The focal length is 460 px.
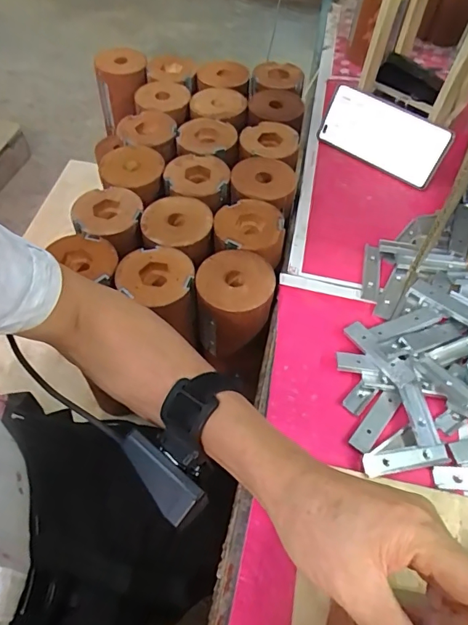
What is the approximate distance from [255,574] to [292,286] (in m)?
0.274

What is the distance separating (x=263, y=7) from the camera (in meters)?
2.314

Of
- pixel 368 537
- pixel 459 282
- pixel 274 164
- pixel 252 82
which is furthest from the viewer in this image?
pixel 252 82

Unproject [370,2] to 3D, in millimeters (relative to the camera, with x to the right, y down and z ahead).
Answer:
(205, -465, 691)

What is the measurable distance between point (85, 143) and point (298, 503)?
5.863 feet

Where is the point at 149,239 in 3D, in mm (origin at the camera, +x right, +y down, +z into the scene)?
(-90, -78, 491)

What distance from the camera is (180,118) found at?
2.065 feet

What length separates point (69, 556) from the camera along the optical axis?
0.374 meters

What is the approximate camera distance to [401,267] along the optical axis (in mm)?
509

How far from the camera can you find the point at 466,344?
1.447ft

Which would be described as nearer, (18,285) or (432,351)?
(18,285)

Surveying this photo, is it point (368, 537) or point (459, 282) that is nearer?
point (368, 537)

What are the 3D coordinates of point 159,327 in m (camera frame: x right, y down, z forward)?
(-0.057, 0.012, 0.353)

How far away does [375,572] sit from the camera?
224 millimetres

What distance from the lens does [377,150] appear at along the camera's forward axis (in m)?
0.611

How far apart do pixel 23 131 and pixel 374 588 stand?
1810 mm

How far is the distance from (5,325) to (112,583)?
0.803 feet

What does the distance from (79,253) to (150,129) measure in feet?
0.749

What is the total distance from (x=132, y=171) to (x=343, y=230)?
0.261 metres

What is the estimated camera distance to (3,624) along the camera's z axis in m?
0.270

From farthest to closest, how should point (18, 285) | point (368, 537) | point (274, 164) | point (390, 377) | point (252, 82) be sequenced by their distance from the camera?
point (252, 82) > point (274, 164) > point (390, 377) > point (18, 285) > point (368, 537)

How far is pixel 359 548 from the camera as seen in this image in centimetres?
22.8
